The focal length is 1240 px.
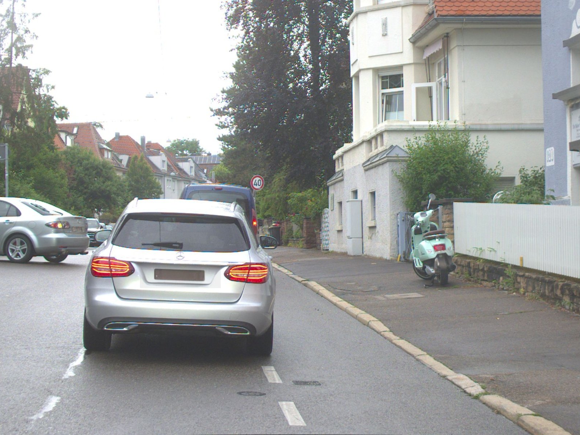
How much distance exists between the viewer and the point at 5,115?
72.8 meters

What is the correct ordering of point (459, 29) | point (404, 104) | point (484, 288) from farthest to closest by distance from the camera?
1. point (404, 104)
2. point (459, 29)
3. point (484, 288)

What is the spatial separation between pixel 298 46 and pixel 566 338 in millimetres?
32238

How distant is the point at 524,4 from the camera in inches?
1124

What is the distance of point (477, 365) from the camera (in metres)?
11.3

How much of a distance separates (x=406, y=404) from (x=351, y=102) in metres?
31.5

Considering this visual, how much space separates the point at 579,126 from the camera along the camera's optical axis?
69.7 feet

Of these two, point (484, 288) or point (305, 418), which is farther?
point (484, 288)

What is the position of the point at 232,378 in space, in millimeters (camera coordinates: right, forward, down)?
(-489, 10505, 1351)

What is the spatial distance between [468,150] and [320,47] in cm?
1364

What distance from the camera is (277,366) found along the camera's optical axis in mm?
10941

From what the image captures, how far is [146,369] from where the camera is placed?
10674 mm

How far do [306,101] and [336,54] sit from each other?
2674 mm

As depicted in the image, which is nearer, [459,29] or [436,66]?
[459,29]

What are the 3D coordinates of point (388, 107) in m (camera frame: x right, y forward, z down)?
(2.55, 32.35, -2.85)

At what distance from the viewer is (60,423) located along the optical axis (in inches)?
313

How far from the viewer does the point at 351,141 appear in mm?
39447

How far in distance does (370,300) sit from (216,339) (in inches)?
303

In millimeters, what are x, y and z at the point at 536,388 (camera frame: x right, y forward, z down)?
(1936, 9754, 1330)

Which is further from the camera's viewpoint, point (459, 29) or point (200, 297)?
point (459, 29)

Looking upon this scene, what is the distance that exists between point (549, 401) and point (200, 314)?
312cm

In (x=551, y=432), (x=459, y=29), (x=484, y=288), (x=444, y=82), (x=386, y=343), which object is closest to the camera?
(x=551, y=432)

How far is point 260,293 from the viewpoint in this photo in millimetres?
10821
